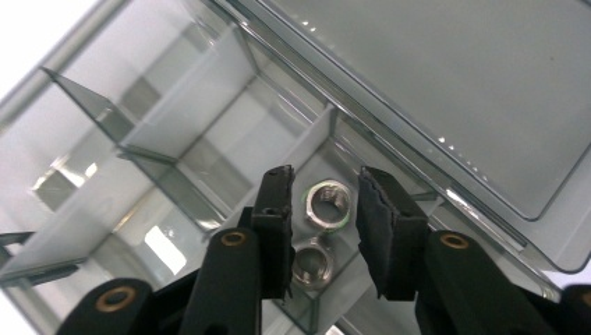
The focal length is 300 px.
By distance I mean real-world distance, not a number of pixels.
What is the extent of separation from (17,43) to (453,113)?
23.5 centimetres

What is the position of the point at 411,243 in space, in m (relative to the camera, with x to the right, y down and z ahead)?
(0.027, 0.018, 0.070)

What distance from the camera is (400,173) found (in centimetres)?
13.8

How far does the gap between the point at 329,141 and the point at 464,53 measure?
0.249 feet

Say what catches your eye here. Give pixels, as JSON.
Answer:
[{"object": "clear grey compartment box", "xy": [174, 112]}]

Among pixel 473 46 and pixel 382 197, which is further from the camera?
pixel 473 46

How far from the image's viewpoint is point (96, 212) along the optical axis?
128mm

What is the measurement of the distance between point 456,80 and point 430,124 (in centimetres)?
2.5

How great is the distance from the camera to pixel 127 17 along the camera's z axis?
0.163 meters

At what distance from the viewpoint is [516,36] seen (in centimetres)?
14.0

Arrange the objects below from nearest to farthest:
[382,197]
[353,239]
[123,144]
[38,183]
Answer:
1. [382,197]
2. [123,144]
3. [353,239]
4. [38,183]

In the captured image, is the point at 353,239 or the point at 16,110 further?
the point at 16,110

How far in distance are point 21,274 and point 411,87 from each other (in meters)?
0.181

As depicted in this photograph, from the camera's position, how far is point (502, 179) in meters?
0.132

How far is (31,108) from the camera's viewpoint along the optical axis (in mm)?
164

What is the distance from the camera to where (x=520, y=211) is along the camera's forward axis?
0.128 metres

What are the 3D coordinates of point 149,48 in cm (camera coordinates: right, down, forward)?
(-7.7, -6.3, 15.9)

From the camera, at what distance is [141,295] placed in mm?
54
